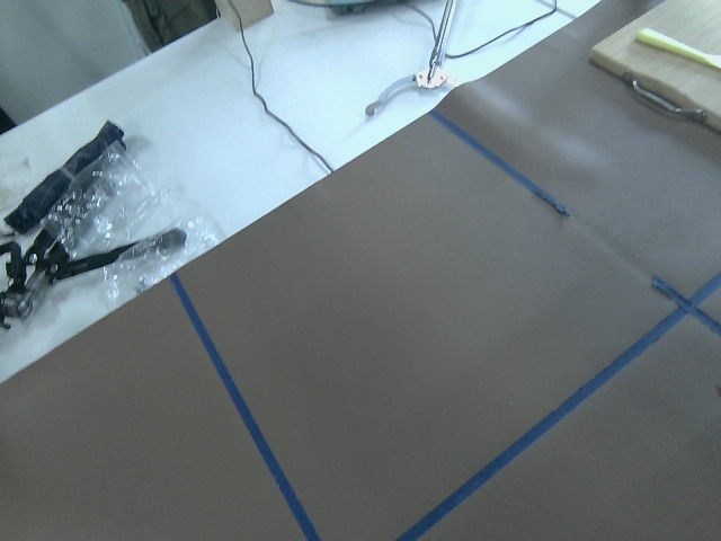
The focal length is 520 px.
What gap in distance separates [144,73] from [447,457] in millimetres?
880

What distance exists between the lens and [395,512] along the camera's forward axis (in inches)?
17.13

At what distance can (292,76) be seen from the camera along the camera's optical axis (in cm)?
89.0

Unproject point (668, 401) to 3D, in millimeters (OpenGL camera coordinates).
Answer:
(257, -107, -437)

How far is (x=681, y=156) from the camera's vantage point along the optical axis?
0.556m

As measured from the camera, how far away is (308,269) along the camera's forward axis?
0.570 meters

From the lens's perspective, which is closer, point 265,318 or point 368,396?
point 368,396

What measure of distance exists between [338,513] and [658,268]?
370 mm

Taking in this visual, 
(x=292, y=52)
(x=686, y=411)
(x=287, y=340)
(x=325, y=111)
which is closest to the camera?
(x=686, y=411)

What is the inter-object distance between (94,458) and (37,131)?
2.266 ft

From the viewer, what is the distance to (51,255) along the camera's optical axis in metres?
0.739

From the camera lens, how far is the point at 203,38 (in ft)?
3.247

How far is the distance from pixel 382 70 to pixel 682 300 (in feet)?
1.904

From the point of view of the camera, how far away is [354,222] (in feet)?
1.934

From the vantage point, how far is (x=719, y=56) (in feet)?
1.969

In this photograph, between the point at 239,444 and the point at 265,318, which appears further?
the point at 265,318

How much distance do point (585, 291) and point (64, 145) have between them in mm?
863

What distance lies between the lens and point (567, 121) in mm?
606

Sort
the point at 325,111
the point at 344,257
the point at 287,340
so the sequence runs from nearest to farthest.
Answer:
the point at 287,340 → the point at 344,257 → the point at 325,111

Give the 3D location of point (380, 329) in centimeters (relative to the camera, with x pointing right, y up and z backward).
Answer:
(1.9, -5.6, -52.0)

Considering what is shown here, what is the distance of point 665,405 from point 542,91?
0.388 meters

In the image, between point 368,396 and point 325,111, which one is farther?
point 325,111

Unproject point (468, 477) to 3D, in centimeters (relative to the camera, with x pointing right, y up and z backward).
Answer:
(9.0, -17.1, -43.8)
